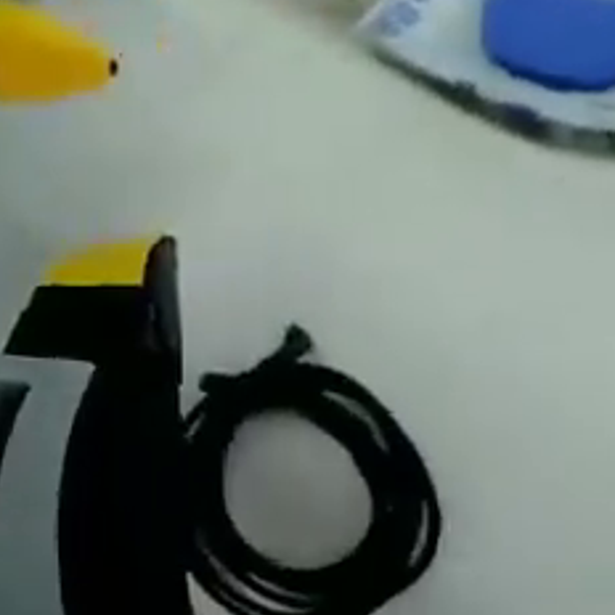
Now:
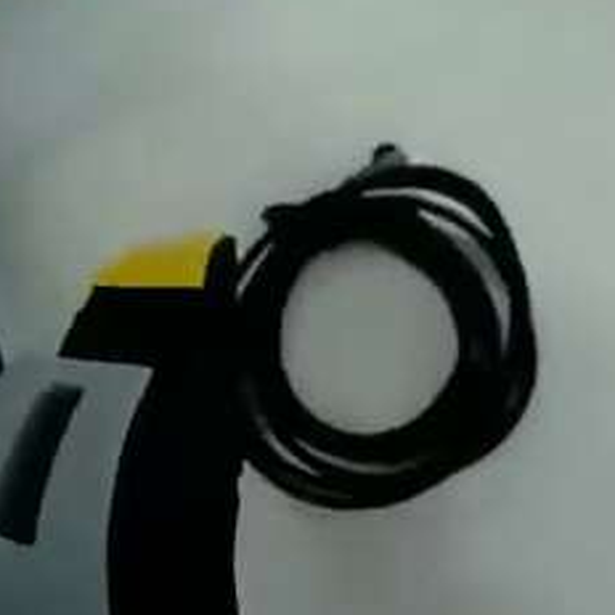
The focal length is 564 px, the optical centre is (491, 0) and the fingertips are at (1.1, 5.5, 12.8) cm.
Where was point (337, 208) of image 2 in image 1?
[259, 381]
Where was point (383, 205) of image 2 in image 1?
[295, 385]
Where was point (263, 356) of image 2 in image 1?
[208, 505]
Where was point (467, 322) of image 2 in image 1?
[379, 483]
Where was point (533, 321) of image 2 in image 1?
[438, 499]
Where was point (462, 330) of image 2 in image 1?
[375, 490]
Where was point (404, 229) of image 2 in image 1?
[316, 401]
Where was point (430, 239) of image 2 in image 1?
[339, 412]
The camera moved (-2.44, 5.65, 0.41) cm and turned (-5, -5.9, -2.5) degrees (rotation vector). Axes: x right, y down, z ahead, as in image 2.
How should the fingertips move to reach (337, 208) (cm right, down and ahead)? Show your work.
Match in image 1: (259, 381)
Lens distortion: too large to triangulate
Depth by eye ≈ 17.9 cm
Right of the camera ≈ -5.3 cm
Down from the camera ≈ 7.1 cm
Offset = (right, down, depth) − fingertips = (-5.3, 7.1, 17.9) − (1.1, 5.5, 12.8) = (-6.4, 1.6, 5.1) cm
Is that point where the fingertips would close? no
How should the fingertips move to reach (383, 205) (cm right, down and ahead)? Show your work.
Match in image 1: (295, 385)
Lens distortion: too large to triangulate
Depth by eye ≈ 17.8 cm
Right of the camera ≈ -3.6 cm
Down from the camera ≈ 6.9 cm
Offset = (right, down, depth) − fingertips = (-3.6, 6.9, 17.8) − (1.1, 5.5, 12.8) = (-4.7, 1.4, 5.0) cm
Is that point where the fingertips would close? no
